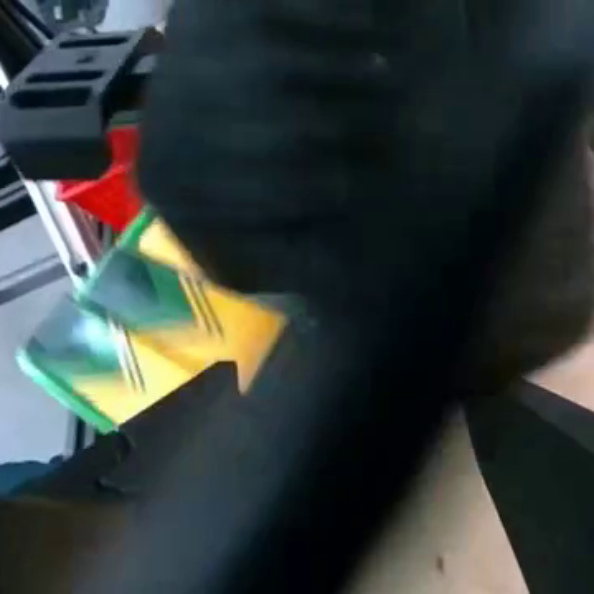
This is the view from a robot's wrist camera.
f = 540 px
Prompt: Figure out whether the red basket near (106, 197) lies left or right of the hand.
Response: left

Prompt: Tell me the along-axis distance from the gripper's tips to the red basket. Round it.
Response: approx. 21cm

